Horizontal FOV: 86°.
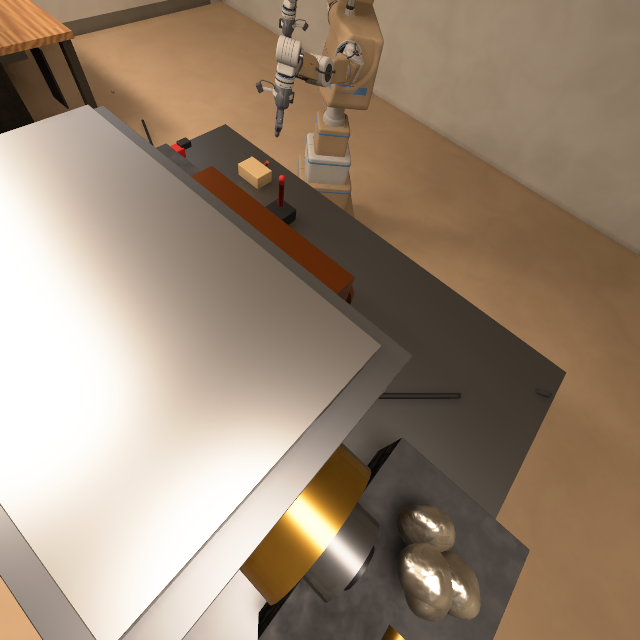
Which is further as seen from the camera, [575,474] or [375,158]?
[375,158]

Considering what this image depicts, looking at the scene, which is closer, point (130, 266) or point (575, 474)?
point (130, 266)

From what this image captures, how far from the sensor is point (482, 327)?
139.2 centimetres

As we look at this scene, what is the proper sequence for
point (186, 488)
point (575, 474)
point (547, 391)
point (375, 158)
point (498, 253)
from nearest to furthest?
point (186, 488) < point (547, 391) < point (575, 474) < point (498, 253) < point (375, 158)

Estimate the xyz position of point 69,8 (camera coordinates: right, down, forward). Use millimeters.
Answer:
(-2371, -2948, 3257)

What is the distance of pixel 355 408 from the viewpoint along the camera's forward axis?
656mm

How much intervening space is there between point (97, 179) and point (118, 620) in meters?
0.815

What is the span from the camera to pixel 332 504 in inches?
24.34

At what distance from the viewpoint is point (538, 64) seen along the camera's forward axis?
2.689m

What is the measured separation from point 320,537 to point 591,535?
2.043m

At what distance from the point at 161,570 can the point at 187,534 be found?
4.8 centimetres

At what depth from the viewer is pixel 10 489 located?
1.565 feet

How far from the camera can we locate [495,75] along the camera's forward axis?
114.62 inches

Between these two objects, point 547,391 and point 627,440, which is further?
point 627,440

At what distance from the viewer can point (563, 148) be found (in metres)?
2.911

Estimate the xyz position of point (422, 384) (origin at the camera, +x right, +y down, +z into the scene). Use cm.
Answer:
(36.6, 23.0, 122.9)

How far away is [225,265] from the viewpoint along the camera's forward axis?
0.714 metres

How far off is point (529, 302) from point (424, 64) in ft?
7.942

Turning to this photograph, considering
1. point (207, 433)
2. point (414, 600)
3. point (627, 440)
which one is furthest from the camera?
point (627, 440)

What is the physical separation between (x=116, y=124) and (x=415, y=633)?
4.696 feet

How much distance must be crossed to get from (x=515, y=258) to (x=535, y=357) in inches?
67.65

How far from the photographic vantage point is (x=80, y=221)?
0.715m

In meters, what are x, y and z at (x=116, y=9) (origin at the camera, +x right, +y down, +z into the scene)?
(-2.087, -3.184, 3.529)
